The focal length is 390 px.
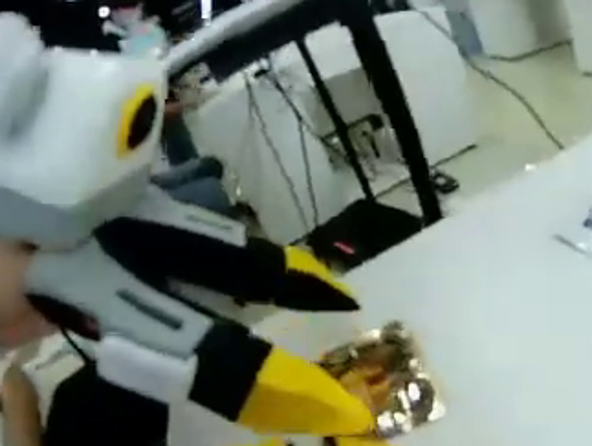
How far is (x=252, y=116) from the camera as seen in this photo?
150.1 cm

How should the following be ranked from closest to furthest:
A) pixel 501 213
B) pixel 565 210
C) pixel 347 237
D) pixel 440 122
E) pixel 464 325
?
pixel 464 325 < pixel 565 210 < pixel 501 213 < pixel 347 237 < pixel 440 122

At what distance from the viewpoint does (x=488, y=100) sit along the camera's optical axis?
86.58 inches

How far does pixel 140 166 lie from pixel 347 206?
151.0 centimetres

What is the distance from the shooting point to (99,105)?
111 mm

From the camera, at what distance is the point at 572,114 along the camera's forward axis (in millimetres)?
1630

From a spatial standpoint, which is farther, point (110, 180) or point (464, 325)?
point (464, 325)

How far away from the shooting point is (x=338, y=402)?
0.412ft

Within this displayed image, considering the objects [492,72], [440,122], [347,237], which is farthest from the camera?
[492,72]

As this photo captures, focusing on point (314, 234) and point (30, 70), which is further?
point (314, 234)

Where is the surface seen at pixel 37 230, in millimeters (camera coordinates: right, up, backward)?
(-95, 0, -118)

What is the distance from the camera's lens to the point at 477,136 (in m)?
1.843

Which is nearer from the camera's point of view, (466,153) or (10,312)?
(10,312)

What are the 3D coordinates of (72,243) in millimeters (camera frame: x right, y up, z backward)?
(-84, -5, -126)

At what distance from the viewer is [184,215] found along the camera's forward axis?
17.8 cm

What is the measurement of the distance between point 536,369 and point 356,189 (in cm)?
164.4

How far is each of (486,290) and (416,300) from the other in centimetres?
4.0

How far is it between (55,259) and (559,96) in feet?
8.414

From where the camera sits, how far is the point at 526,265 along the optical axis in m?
0.184

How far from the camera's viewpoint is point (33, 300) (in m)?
0.121

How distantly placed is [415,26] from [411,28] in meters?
0.022

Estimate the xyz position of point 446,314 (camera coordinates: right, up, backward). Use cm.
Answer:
(7.9, -4.7, -18.6)

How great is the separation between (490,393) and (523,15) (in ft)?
11.191
